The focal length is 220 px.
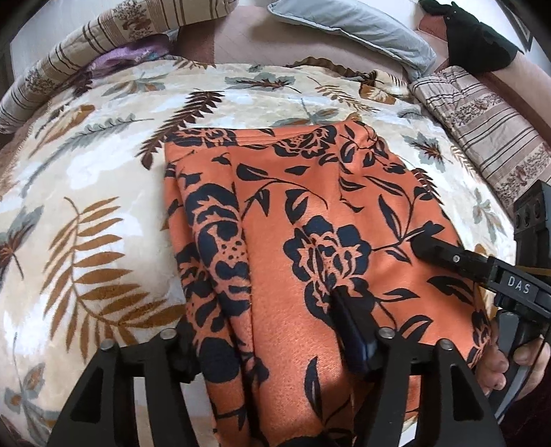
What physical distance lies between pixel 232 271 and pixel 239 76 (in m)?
0.474

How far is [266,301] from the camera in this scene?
77 mm

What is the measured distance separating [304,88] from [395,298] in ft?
1.461

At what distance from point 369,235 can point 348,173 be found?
6.5cm

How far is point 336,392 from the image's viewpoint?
0.062 m

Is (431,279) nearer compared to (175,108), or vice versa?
(431,279)

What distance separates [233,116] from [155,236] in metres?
0.214

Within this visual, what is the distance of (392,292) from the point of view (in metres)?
0.113

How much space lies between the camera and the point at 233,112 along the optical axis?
0.297 meters

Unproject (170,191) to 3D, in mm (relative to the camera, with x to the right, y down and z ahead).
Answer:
(-69, -22, 132)

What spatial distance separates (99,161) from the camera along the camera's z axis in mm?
200

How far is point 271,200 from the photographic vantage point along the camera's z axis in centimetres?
11.2

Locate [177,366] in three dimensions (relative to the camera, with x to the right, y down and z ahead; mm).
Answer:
(-35, 51, 61)

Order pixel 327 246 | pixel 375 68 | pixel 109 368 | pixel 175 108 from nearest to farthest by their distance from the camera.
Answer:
pixel 109 368 → pixel 327 246 → pixel 175 108 → pixel 375 68

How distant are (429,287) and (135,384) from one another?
207 mm

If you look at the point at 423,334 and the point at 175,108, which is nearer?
the point at 423,334

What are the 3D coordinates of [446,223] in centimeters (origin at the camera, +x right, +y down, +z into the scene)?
(14.4, -0.2, 14.4)

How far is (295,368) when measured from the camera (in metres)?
0.064

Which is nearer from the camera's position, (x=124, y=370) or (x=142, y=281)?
(x=124, y=370)

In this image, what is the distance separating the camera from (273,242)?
0.311 ft

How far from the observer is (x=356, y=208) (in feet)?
0.479

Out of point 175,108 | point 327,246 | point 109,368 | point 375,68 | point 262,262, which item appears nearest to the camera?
point 109,368
